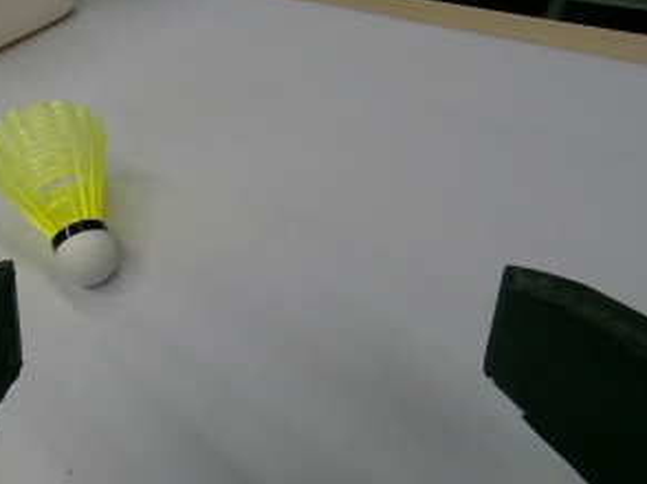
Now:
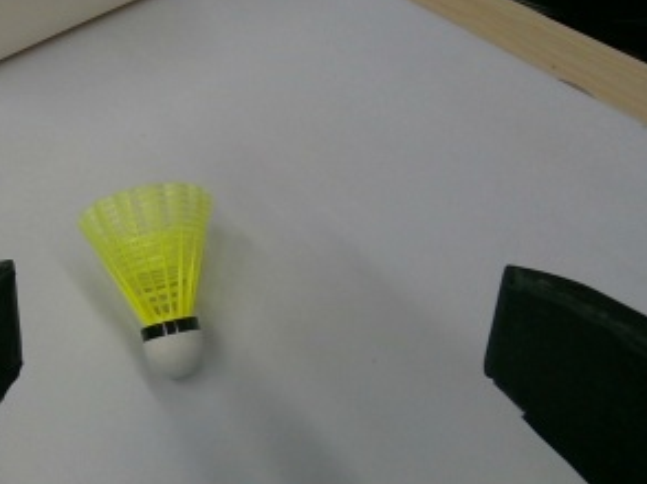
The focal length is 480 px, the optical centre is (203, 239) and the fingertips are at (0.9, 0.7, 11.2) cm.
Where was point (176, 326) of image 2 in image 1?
[80, 227]
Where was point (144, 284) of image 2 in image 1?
[45, 197]
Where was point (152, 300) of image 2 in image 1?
[56, 209]
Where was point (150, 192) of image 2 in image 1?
[38, 111]
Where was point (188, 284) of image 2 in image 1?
[90, 192]
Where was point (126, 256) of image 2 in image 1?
[24, 173]
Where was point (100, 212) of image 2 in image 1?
out of view
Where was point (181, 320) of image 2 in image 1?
[86, 221]
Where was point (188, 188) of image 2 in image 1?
[75, 107]
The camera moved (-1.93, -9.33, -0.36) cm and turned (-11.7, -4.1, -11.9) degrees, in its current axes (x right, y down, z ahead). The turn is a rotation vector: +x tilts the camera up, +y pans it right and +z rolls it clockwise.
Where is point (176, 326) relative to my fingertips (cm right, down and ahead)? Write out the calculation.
Match in image 1: (80, 227)
Lens distortion: small
Without the rotation = (80, 227) rotated by (11.7, 4.1, 11.9) degrees = (128, 106)
Shift in y = 106 - 326 = -220 px
Pixels from centre = 106 - 239 = -133 px
Depth = (focal length · move down - pixels from centre · move ahead) / shift = (480 · (-9.33) - (-133) · (-0.36)) / (-220) = (-4478.4 - 47.88) / (-220) = -4526.28 / (-220) = 20.6 cm
Right of the camera = (x - centre x) · depth / focal length = (176 - 203) · 20.6 / 480 = -1.2 cm
Down from the camera = (y - centre y) · depth / focal length = (326 - 239) · 20.6 / 480 = 3.7 cm
Offset = (right, down, depth) - fingertips = (-1.2, 3.7, 20.6) - (0.9, 0.7, 11.2) = (-2.1, 3.0, 9.4) cm
Is that point where the fingertips would close? no
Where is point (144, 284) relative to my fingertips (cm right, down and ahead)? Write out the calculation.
Match in image 1: (45, 197)
Lens distortion: small
Without the rotation = (45, 197) rotated by (11.7, 4.1, 11.9) degrees = (98, 68)
Shift in y = 68 - 284 = -216 px
Pixels from centre = 68 - 239 = -171 px
Depth = (focal length · move down - pixels from centre · move ahead) / shift = (480 · (-9.33) - (-171) · (-0.36)) / (-216) = (-4478.4 - 61.56) / (-216) = -4539.96 / (-216) = 21.0 cm
Right of the camera = (x - centre x) · depth / focal length = (144 - 203) · 21.0 / 480 = -2.6 cm
Down from the camera = (y - centre y) · depth / focal length = (284 - 239) · 21.0 / 480 = 2.0 cm
Offset = (right, down, depth) - fingertips = (-2.6, 2.0, 21.0) - (0.9, 0.7, 11.2) = (-3.5, 1.3, 9.8) cm
Is that point where the fingertips would close? no
